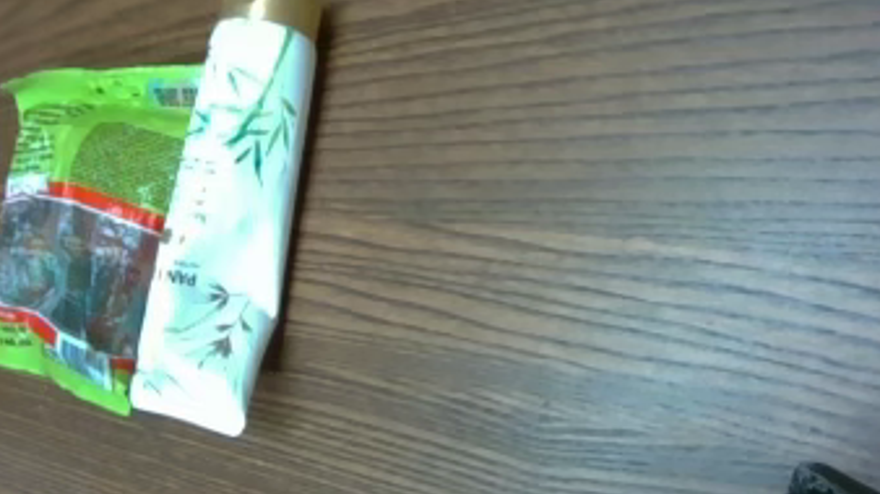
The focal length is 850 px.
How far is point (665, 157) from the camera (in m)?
0.334
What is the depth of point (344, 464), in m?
0.367
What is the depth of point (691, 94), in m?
0.335
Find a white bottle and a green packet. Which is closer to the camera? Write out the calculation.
White bottle: at (220, 282), depth ~ 36.9 cm
Green packet: at (55, 302), depth ~ 42.0 cm
Compare the depths: 36.9 < 42.0
Answer: white bottle
